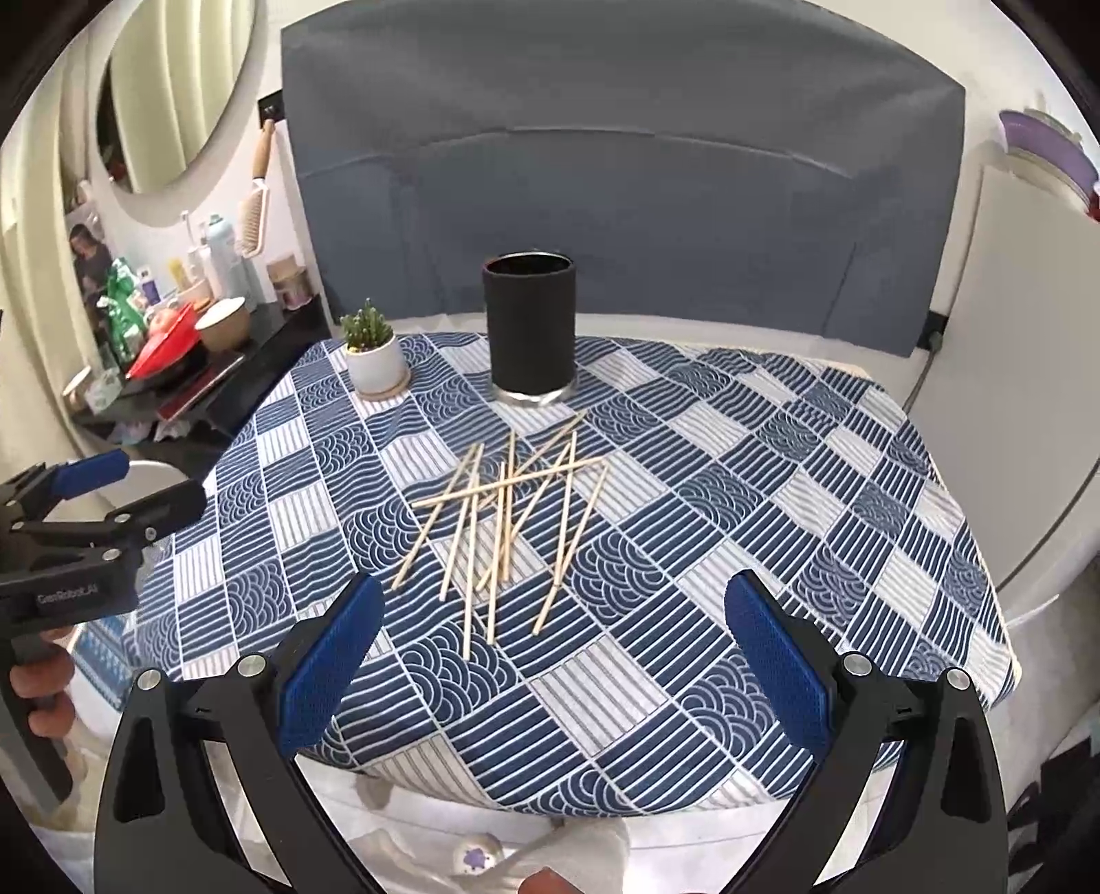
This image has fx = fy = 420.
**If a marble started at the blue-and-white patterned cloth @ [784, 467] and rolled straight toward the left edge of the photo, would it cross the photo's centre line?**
Yes

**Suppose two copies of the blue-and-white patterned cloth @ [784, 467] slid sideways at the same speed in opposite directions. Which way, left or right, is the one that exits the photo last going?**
Left

